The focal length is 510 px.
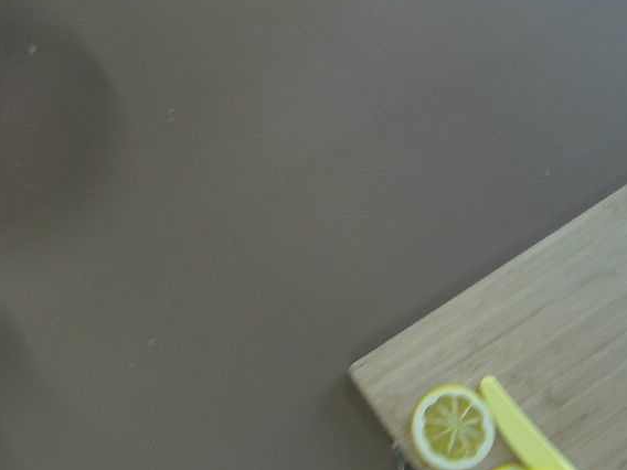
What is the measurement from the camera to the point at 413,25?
42.4cm

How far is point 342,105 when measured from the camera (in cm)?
41.1

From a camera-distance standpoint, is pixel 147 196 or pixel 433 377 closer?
pixel 433 377

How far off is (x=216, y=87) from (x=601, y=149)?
31.0 centimetres

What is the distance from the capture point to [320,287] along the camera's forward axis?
390 millimetres

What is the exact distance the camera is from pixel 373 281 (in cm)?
39.2

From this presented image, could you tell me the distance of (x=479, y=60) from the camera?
42.2cm

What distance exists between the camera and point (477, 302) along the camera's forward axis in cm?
37.9

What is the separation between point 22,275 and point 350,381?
0.259 meters

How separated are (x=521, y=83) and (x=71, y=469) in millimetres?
454

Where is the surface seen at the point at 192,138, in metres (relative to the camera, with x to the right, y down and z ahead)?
(-0.095, -0.076, 0.401)

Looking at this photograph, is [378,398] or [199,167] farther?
[199,167]

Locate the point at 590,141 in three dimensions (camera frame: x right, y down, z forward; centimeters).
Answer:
(22.1, -7.4, 41.7)

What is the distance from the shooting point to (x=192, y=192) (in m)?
0.395

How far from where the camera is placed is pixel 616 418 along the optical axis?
373mm

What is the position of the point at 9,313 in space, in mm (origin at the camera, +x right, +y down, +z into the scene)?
(-227, 59, 375)

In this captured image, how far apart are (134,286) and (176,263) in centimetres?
3.6

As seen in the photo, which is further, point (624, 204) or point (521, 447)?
point (624, 204)

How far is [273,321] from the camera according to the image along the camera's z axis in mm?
384

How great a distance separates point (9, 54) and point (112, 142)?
0.113m

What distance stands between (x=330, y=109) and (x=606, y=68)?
0.751 feet
